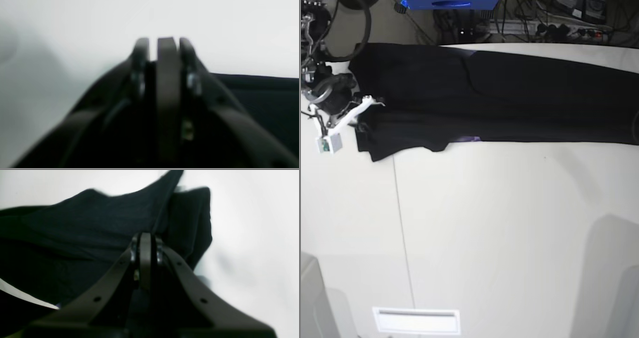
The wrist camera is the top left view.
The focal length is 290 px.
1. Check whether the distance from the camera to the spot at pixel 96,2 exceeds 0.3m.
No
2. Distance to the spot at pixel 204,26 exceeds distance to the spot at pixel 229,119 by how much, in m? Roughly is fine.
0.15m
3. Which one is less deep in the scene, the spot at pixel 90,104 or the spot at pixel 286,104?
The spot at pixel 90,104
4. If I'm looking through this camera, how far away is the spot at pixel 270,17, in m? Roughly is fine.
0.22m
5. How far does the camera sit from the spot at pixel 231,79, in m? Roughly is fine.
0.22m
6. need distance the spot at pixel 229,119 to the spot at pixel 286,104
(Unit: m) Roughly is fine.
0.15m
